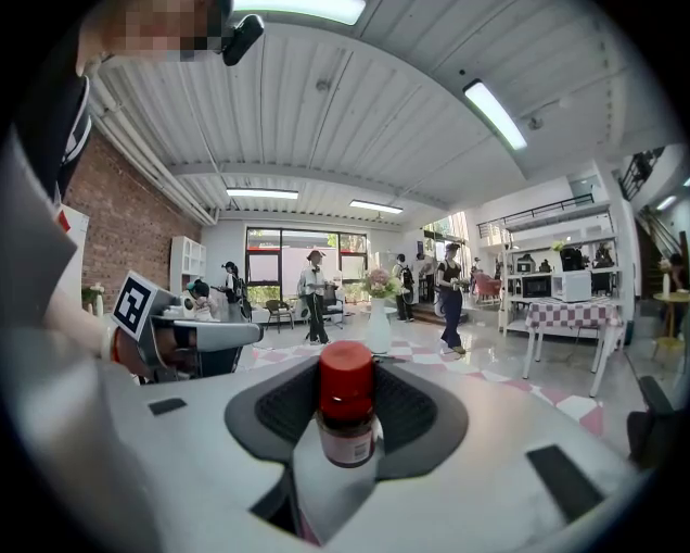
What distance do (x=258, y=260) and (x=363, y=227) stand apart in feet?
10.627

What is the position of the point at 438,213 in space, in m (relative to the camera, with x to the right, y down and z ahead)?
(2.569, -1.713, 3.959)

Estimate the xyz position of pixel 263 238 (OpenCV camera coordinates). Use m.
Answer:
(-2.257, -1.042, 4.176)

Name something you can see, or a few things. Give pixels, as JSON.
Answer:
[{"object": "bottle", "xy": [345, 404]}]

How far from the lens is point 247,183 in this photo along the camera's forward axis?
2589mm

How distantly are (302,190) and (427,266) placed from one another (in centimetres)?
450.5

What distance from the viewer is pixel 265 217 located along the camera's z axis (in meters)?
3.898

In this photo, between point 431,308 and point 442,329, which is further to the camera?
point 431,308

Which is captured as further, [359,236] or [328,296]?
[359,236]

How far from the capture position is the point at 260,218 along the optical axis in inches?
151.94

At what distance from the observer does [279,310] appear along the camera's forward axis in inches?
146.16

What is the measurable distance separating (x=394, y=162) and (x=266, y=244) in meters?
3.684

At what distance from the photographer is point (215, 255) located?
11.525 ft

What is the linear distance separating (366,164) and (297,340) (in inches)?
133.10

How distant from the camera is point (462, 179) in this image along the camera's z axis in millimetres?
2519

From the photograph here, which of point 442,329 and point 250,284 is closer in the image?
point 442,329

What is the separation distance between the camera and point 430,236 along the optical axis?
5.401m

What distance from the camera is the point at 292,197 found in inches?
105.14
